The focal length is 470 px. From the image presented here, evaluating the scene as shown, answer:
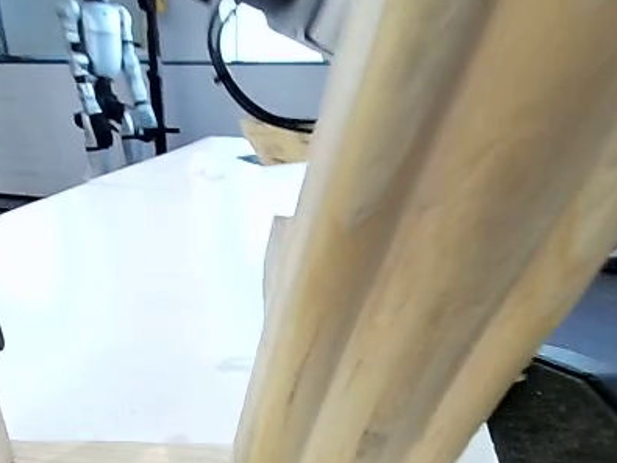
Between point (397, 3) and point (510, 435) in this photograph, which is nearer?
point (397, 3)

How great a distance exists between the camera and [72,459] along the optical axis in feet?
0.811

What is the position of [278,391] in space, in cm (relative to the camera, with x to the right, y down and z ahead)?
(-0.4, 2.4, 6.9)

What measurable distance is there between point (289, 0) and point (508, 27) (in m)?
0.311

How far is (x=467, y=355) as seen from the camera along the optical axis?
2.61 inches

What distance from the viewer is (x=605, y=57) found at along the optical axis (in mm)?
53

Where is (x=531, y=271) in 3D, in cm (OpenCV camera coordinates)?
(2.7, 0.5, 6.2)

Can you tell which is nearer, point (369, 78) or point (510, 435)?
point (369, 78)

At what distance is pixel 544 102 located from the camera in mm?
53

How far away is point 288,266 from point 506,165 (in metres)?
0.028

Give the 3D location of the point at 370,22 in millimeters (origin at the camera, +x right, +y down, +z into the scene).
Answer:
(6, -22, 55)

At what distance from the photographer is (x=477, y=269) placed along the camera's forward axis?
0.059m

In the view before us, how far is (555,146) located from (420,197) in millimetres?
14

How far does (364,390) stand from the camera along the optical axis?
0.217 feet

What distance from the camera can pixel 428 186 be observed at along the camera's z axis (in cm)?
5.7

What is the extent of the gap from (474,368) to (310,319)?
0.94 inches

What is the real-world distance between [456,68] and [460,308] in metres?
0.027

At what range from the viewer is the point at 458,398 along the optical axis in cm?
6.9

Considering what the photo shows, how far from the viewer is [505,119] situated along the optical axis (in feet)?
0.177

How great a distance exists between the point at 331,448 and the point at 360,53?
54 mm
